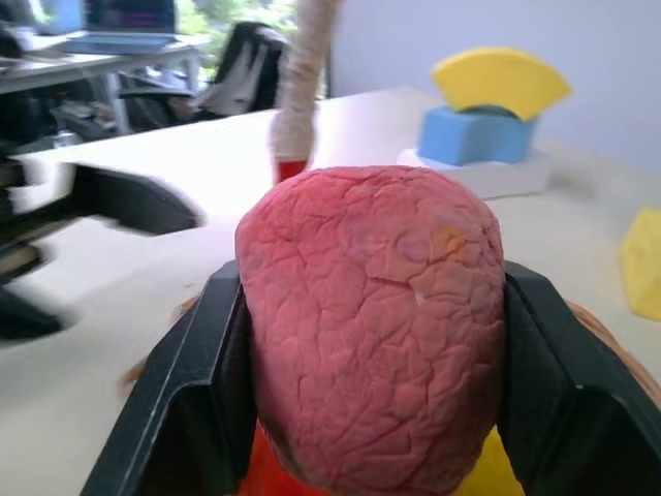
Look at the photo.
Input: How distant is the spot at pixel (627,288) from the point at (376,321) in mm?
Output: 346
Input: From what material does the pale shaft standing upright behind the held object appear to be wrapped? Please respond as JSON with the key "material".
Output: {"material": "whitish string or tape-like wrapping"}
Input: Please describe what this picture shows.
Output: A dark gripper holds a reddish-pink object with a cracked, wrinkled surface above a pale table, with yellow and blue blocks and another dark gripper nearby and a laptop on a desk in the background.
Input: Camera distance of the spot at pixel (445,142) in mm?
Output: 437
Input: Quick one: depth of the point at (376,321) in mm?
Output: 64
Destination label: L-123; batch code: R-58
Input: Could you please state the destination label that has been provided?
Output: The destination label is L-123.
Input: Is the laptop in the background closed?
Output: No, it is open.
